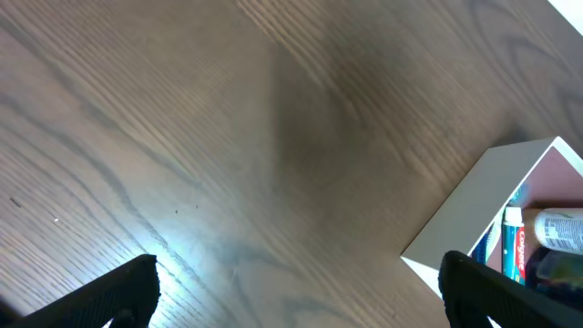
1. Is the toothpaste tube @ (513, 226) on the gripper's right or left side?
I'd say right.
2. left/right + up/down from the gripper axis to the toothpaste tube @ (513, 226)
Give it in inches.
Shift 10.8 in to the right and 6.2 in down.
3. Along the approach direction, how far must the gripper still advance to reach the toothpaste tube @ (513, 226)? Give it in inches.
Close to 8.8 in.
